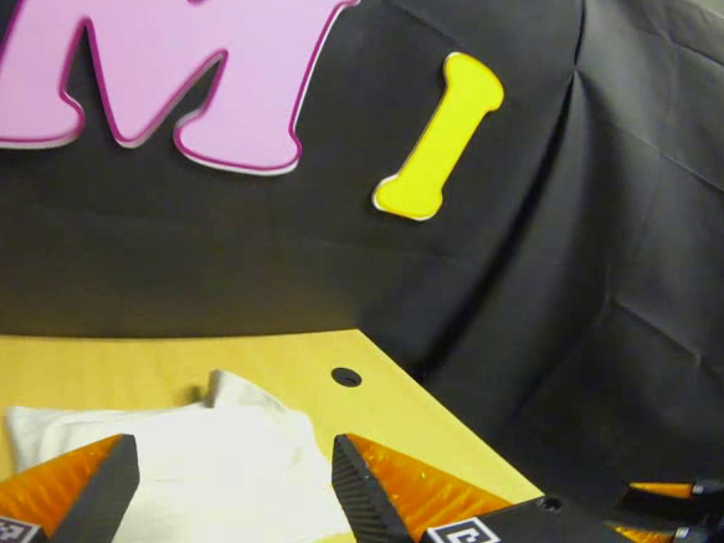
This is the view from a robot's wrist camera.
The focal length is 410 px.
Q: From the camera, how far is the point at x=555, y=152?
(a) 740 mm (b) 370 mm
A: a
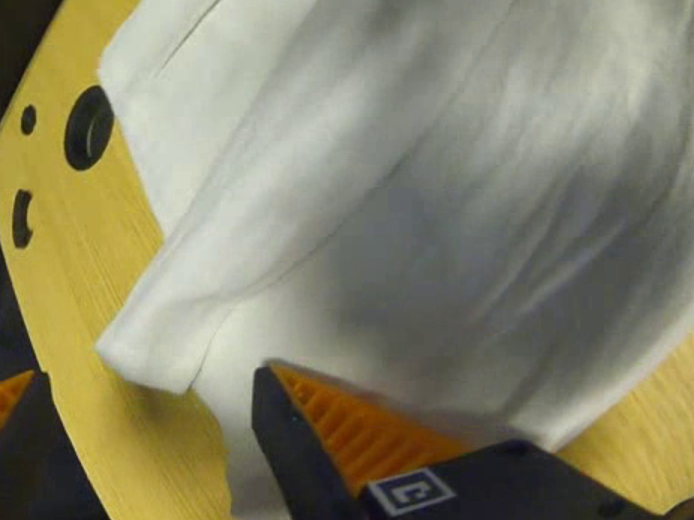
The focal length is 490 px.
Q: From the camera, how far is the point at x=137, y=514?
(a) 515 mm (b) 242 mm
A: b
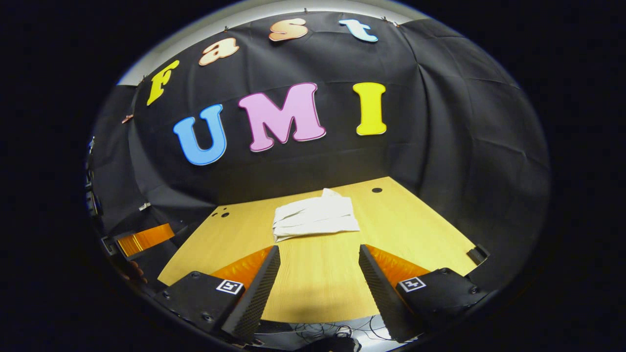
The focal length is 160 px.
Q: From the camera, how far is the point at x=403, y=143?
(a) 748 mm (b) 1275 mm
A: a
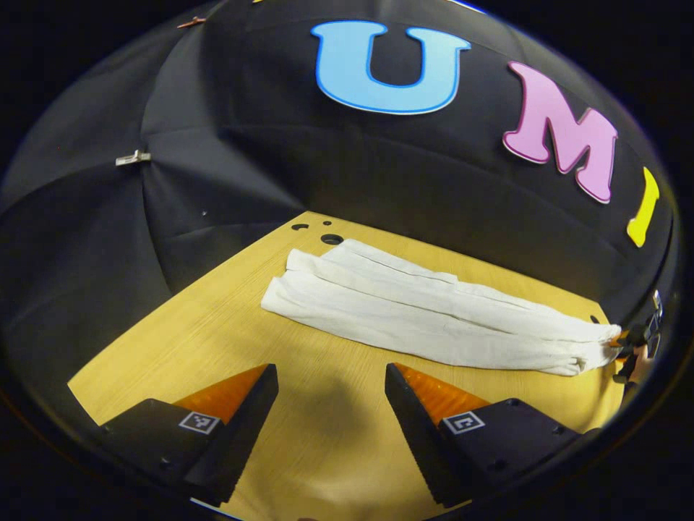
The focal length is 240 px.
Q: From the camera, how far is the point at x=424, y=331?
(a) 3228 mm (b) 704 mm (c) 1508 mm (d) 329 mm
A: d
